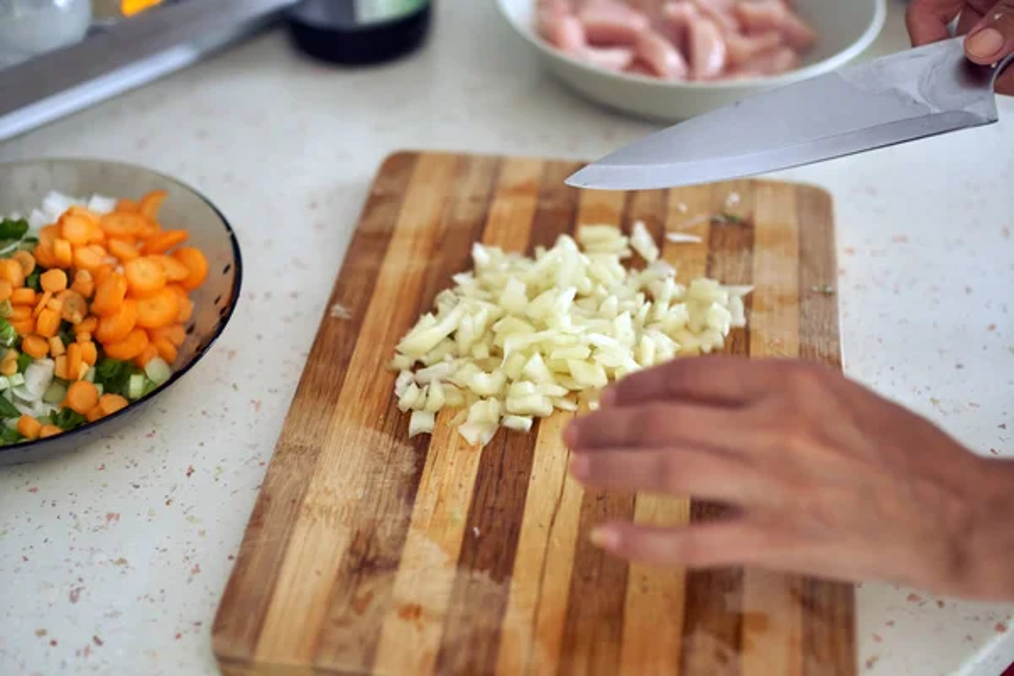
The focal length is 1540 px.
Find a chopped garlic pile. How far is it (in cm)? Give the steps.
Position in the image: (551, 332)
Endpoints: (396, 382), (747, 288)
Span in the image = √((747 − 396)² + (382 − 288)²) = 363 px
Real span ≈ 15.9 cm
Distance from the camera = focal length × real span ÷ span in the image = 1540 × 15.9 ÷ 363 = 67.5 cm
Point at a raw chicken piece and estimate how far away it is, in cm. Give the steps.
Position in the image: (707, 49)
Endpoints: (703, 17), (708, 78)
Span in the image = √((708 − 703)² + (78 − 17)²) = 61 px
Real span ≈ 3.2 cm
Distance from the camera = focal length × real span ÷ span in the image = 1540 × 3.2 ÷ 61 = 80.8 cm
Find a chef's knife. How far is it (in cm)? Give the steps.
Position in the image: (810, 122)
Endpoints: (570, 183), (1009, 61)
Span in the image = √((1009 − 570)² + (183 − 61)²) = 456 px
Real span ≈ 19.8 cm
Distance from the camera = focal length × real span ÷ span in the image = 1540 × 19.8 ÷ 456 = 66.9 cm
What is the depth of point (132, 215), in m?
0.686
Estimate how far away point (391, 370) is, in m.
0.671
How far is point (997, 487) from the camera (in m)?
0.540
